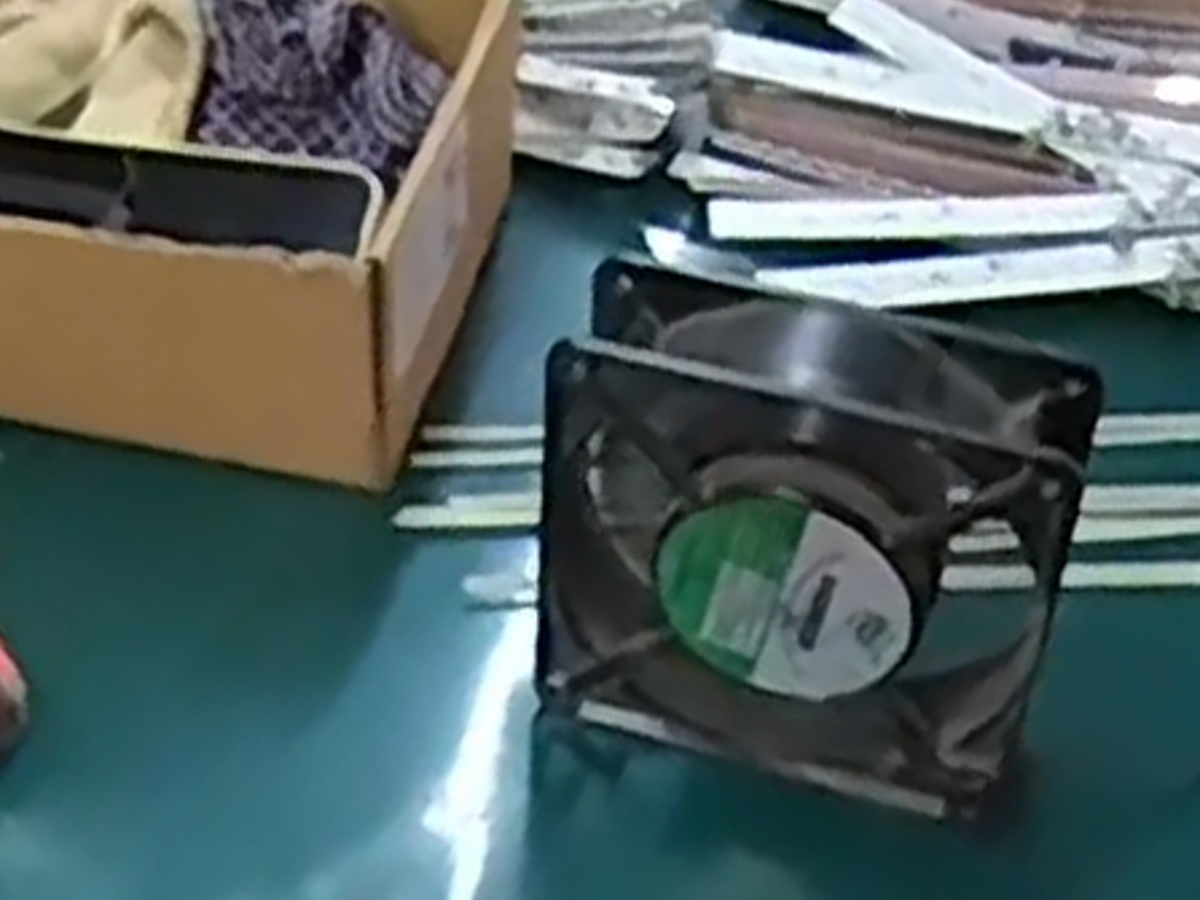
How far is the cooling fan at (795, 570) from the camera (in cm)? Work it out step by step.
Edges: (539, 484), (1058, 599)
Physical size ≈ 12.7 cm
Size in the image = √((1058 - 539)² + (599 - 484)²) = 532 px
Focal length ≈ 2040 px
Distance = focal length · physical size / size in the image = 2040 · 12.7 / 532 = 48.7 cm
